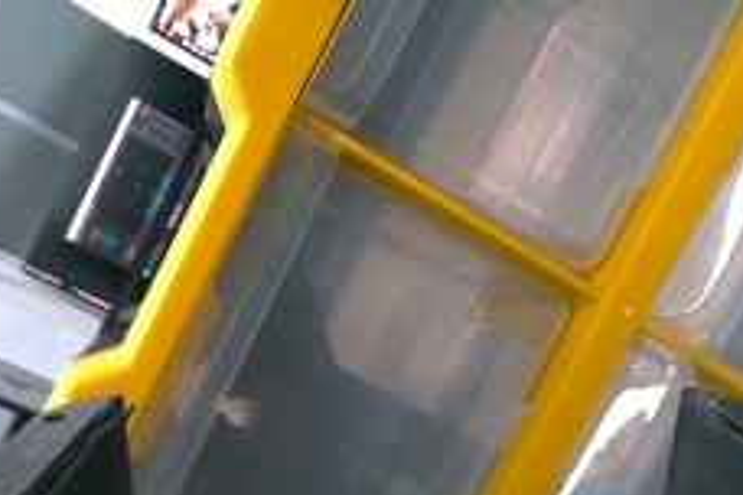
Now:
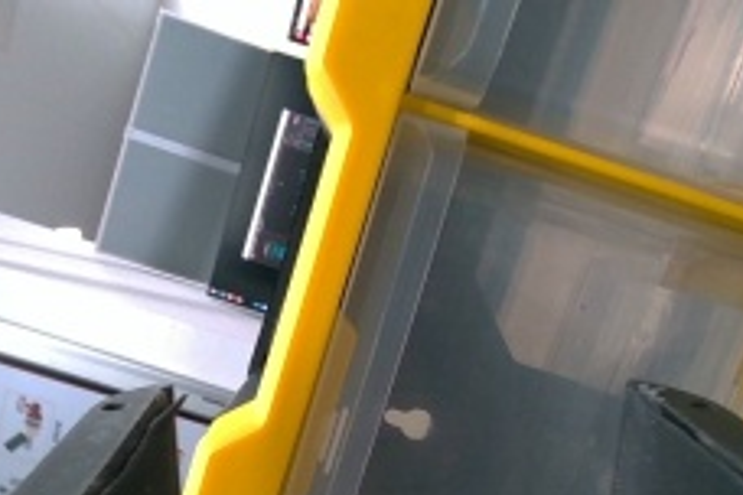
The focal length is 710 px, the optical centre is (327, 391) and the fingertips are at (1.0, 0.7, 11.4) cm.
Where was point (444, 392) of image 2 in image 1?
[271, 385]
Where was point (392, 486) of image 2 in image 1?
[216, 466]
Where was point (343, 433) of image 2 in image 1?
[197, 389]
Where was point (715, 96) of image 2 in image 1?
[530, 165]
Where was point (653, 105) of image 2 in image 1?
[484, 161]
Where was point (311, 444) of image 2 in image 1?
[165, 394]
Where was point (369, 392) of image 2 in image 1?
[223, 359]
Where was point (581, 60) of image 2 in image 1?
[435, 112]
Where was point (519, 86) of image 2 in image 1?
[383, 119]
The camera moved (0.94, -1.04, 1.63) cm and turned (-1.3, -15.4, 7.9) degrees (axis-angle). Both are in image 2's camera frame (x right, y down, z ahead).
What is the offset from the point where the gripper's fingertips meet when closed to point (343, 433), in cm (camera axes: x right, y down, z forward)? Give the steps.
Match in image 1: (197, 389)
Lens distortion: small
Without the rotation = (197, 389) rotated by (1.3, 15.4, -7.9) degrees = (389, 378)
Shift in y = 378 - 433 = -55 px
Pixels from centre = 378 - 391 = -13 px
Depth = (focal length × move down - pixels from centre × move ahead) / shift = (710 × (-1.04) - (-13) × 1.63) / (-55) = (-738.4 - (-21.19)) / (-55) = -717.21 / (-55) = 13.0 cm
Right of the camera = (x - centre x) × depth / focal length = (343 - 327) × 13.0 / 710 = 0.3 cm
Down from the camera = (y - centre y) × depth / focal length = (433 - 391) × 13.0 / 710 = 0.8 cm
Offset = (right, down, depth) - fingertips = (0.3, 0.8, 13.0) - (1.0, 0.7, 11.4) = (-0.7, 0.1, 1.6) cm
Would closing now pinch that exact spot? no
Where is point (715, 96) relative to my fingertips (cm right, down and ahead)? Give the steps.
Match in image 1: (530, 165)
Lens distortion: small, but there's too little parallax to triangulate reliably
Depth by eye ≈ 12.5 cm
Right of the camera = (x - centre x) × depth / focal length = (715 - 327) × 12.5 / 710 = 6.8 cm
Down from the camera = (y - centre y) × depth / focal length = (96 - 391) × 12.5 / 710 = -5.2 cm
Offset = (right, down, depth) - fingertips = (6.8, -5.2, 12.5) - (1.0, 0.7, 11.4) = (5.8, -5.9, 1.1) cm
Would closing now pinch that exact spot? no
